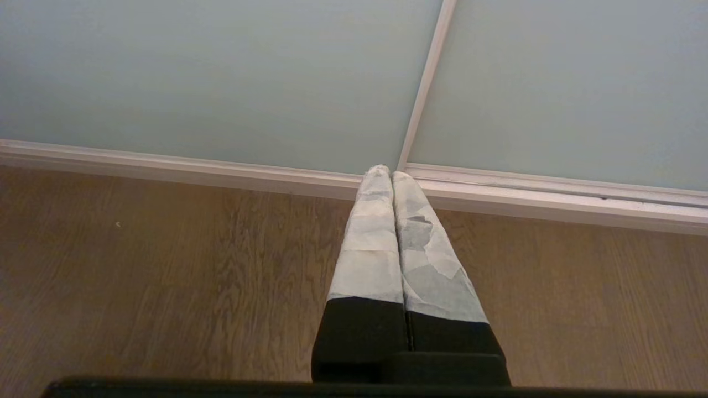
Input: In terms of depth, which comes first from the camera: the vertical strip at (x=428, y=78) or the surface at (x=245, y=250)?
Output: the vertical strip at (x=428, y=78)
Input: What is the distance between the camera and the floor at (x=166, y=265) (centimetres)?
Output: 71.5 cm
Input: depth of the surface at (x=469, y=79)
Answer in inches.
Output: 18.8 in
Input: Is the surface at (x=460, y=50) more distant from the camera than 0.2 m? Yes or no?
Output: yes
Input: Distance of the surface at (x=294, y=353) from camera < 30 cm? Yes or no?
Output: no
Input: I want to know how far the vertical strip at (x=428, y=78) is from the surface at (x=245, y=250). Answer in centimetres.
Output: 49.4 cm
